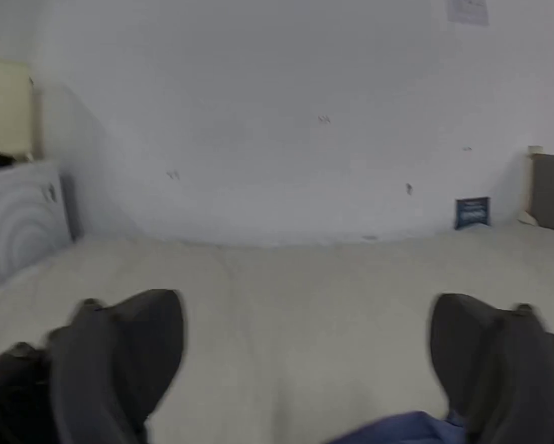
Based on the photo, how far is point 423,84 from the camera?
0.937 metres

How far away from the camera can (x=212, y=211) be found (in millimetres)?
1193

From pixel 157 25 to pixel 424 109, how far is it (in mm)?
1199

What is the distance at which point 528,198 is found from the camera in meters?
0.927

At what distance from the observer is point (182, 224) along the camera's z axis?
1.232 metres

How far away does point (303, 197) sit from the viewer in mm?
1129

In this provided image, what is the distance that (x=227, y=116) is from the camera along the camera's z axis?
1071 millimetres

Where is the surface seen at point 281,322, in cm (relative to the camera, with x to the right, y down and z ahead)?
(0.5, 22.4, 62.4)

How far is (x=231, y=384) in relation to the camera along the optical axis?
455 millimetres

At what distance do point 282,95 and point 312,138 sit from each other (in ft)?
0.677

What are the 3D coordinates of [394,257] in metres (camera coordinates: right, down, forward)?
(0.379, 0.126, 0.891)

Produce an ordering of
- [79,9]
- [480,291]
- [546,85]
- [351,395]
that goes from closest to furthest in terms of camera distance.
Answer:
1. [351,395]
2. [480,291]
3. [546,85]
4. [79,9]

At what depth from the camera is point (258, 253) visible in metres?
1.017

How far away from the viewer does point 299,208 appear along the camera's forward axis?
1144 millimetres

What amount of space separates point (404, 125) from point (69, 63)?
5.431 feet

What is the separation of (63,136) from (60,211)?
394 mm

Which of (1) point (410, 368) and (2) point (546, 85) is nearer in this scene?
(1) point (410, 368)

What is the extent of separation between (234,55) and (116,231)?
0.992 m

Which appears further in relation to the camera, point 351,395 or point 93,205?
point 93,205

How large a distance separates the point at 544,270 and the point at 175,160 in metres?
1.375

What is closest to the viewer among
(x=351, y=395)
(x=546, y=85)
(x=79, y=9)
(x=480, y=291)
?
(x=351, y=395)

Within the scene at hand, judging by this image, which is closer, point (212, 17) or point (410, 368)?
point (410, 368)

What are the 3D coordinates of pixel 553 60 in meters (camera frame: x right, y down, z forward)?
(1.352, -0.713, 0.781)
